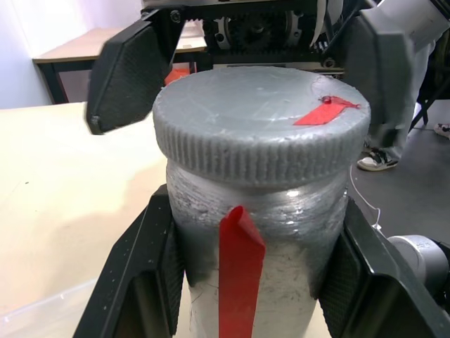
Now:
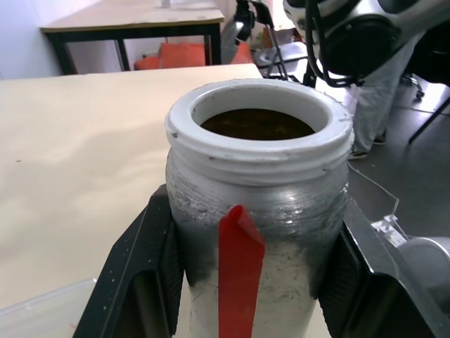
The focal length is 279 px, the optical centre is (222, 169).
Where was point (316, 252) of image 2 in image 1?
on the gripper
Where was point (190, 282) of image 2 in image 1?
on the gripper
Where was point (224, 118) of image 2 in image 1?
moved
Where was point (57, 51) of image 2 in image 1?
[49, 80]
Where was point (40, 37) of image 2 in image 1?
[32, 68]
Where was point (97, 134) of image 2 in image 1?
[96, 156]
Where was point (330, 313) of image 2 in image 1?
on the gripper
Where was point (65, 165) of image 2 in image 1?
[69, 184]
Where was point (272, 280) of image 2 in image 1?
on the gripper
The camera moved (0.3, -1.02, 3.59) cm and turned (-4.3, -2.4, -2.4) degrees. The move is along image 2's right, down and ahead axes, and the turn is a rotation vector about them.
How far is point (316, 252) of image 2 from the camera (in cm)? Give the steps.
In image 1: it moves with the camera, so can't triangulate
Depth by eye ≈ 6.2 cm
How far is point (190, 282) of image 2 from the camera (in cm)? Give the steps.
In image 1: it moves with the camera, so can't triangulate
Depth by eye ≈ 7.8 cm
